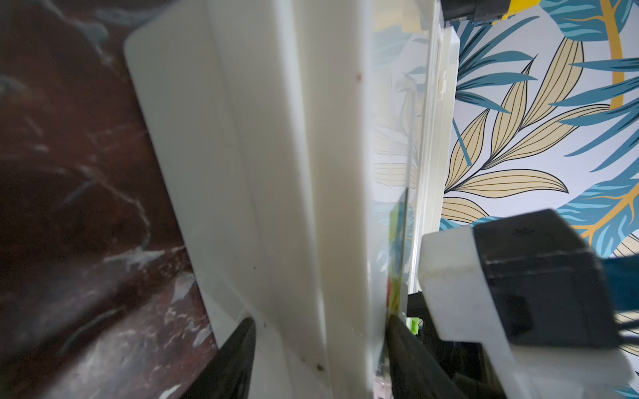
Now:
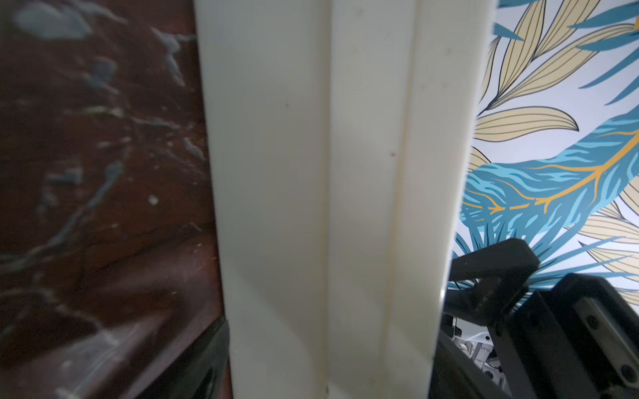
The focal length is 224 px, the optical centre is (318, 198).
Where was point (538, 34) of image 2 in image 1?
[522, 109]
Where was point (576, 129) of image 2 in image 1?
[566, 191]
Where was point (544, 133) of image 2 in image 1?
[537, 193]
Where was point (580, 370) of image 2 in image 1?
out of view
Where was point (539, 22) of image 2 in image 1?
[523, 99]
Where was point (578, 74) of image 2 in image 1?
[562, 144]
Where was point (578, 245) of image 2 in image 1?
hidden
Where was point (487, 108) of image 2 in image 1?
[482, 168]
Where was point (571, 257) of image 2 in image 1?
hidden
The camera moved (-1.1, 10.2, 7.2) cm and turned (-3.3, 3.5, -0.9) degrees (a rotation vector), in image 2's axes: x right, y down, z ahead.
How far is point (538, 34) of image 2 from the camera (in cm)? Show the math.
Same point in image 1: (522, 109)
Lens distortion: small, but non-square pixels can throw off triangulation
Depth by eye: about 46.6 cm
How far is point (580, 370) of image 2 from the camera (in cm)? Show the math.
Same point in image 1: out of view, so can't triangulate
Depth by eye: about 10.6 cm
